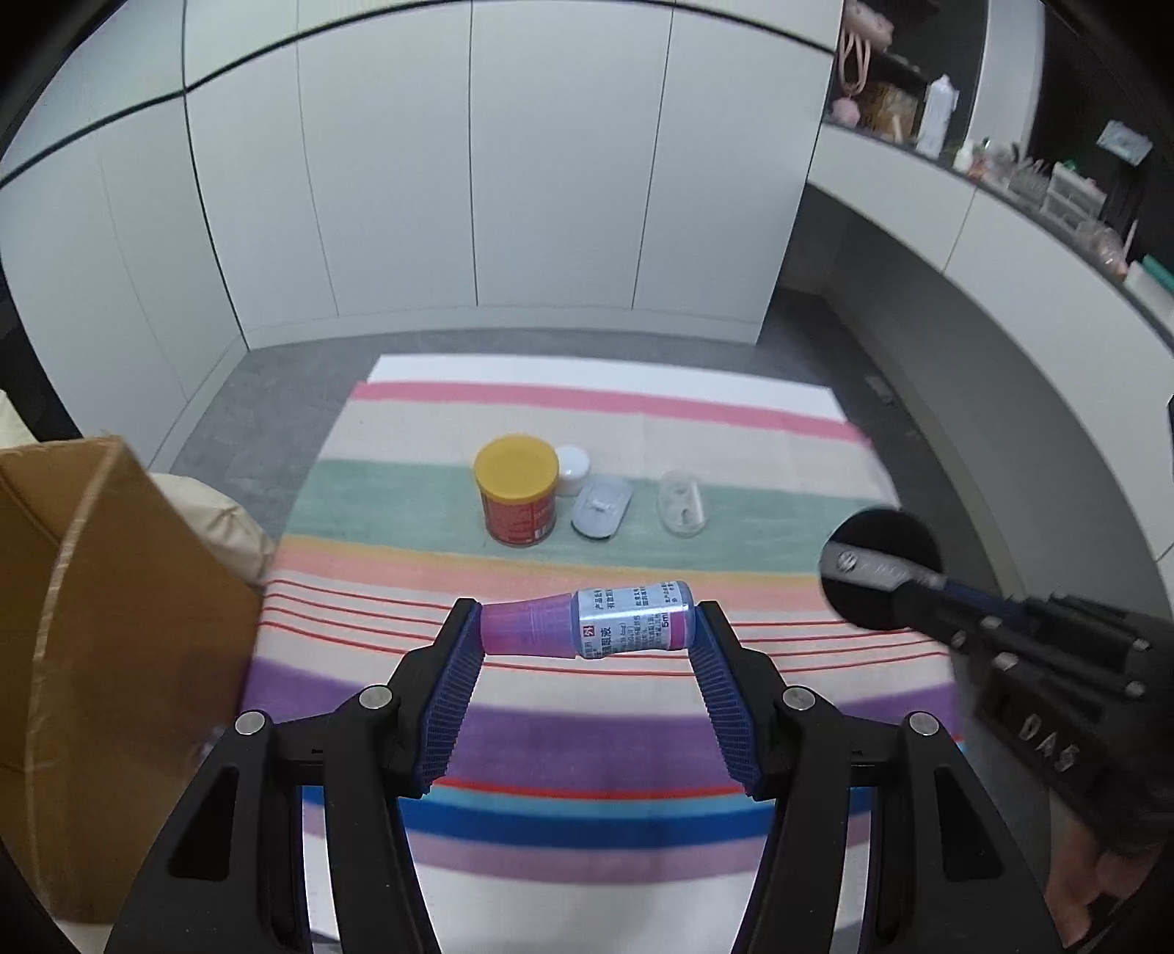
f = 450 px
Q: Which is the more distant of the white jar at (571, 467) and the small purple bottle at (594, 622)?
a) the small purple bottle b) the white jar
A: b
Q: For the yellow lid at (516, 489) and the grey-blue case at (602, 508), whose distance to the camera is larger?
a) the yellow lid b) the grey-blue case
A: b
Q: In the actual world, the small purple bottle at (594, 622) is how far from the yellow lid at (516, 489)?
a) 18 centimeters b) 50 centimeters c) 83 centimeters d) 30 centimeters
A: a
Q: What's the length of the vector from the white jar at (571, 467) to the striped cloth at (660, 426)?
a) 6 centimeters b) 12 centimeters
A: b
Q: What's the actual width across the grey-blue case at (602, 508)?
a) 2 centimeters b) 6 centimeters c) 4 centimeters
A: c
